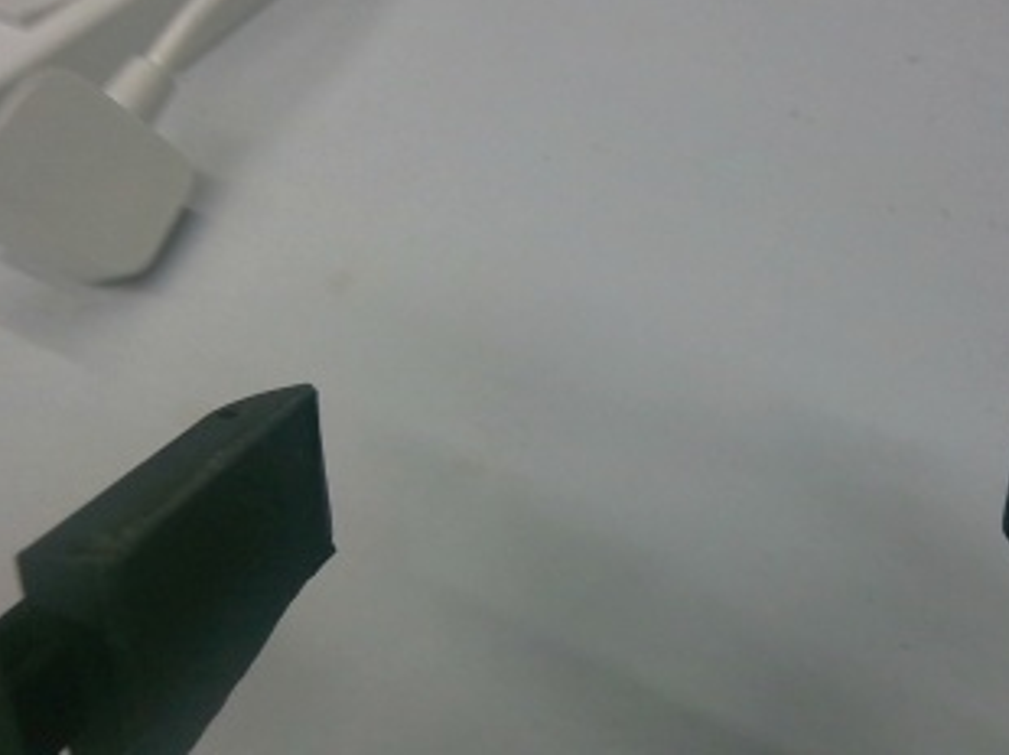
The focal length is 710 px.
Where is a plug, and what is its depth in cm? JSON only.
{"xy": [66, 177], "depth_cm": 14.7}
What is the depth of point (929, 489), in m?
0.14
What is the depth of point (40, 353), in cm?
15.4
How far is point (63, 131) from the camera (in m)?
0.15
